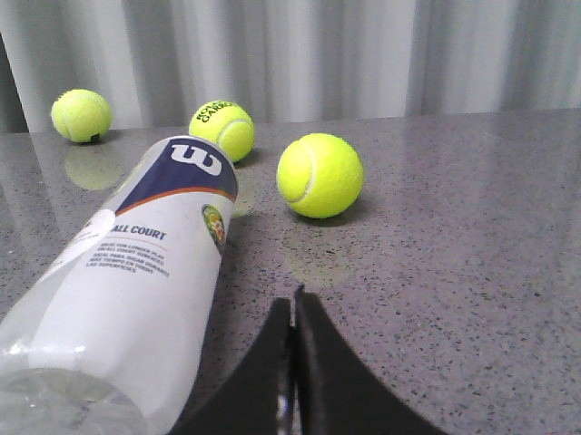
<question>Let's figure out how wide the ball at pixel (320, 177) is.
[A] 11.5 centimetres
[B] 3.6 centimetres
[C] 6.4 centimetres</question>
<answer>[C] 6.4 centimetres</answer>
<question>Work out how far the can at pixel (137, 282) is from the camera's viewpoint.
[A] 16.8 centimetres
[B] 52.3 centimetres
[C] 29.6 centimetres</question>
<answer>[A] 16.8 centimetres</answer>
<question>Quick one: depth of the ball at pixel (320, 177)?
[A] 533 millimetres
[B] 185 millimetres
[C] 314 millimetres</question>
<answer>[C] 314 millimetres</answer>
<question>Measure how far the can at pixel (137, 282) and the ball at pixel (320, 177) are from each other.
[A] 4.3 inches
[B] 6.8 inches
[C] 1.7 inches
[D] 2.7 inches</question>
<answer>[B] 6.8 inches</answer>
